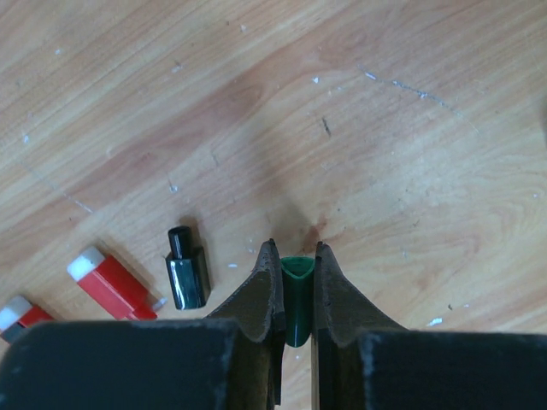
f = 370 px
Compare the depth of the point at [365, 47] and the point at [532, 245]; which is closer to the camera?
the point at [365, 47]

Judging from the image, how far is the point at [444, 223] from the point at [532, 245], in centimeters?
about 4.2 centimetres

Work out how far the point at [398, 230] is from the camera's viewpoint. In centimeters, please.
about 15.0 centimetres

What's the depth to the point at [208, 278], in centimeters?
about 16.2 centimetres

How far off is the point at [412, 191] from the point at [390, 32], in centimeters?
about 6.0 centimetres

